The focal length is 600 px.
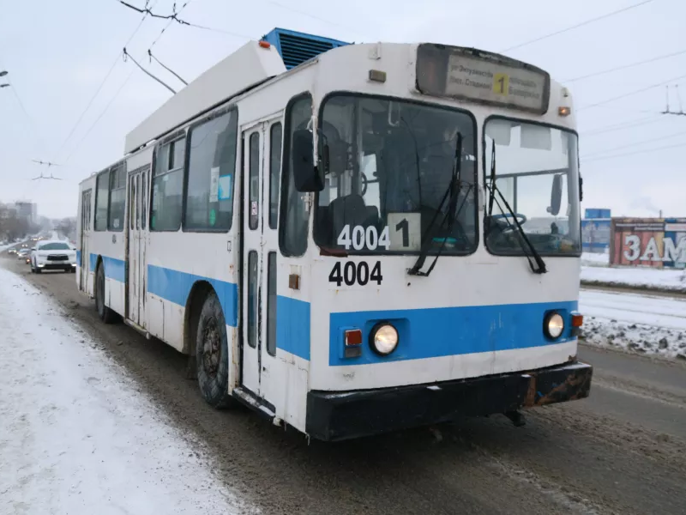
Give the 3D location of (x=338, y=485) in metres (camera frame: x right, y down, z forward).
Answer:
(-0.03, 1.60, 4.19)

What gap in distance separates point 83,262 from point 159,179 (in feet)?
23.9

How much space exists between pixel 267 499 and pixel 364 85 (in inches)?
112

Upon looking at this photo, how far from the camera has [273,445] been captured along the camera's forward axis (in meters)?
4.94

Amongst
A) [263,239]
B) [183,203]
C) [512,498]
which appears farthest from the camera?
[183,203]

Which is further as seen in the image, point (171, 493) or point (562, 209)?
point (562, 209)

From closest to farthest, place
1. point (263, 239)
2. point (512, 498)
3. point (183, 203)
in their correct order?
point (512, 498) < point (263, 239) < point (183, 203)

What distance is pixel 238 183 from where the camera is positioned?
535 centimetres

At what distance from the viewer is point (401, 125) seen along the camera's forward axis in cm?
417

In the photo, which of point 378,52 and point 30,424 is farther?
point 30,424

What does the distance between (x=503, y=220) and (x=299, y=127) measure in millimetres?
1700

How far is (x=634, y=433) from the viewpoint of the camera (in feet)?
17.1

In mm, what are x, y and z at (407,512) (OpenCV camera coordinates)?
(408, 1607, 3746)

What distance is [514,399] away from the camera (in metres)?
4.45

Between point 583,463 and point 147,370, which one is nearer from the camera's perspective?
point 583,463

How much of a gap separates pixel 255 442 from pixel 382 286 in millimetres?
1952

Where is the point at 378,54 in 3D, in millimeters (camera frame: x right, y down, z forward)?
(245, -1397, 4095)

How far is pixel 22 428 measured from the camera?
5267 mm

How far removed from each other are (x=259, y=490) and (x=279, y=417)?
513 mm

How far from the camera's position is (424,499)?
12.9 feet

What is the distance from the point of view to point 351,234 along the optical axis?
397cm

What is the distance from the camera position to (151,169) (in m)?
8.15

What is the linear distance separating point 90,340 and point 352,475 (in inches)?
266
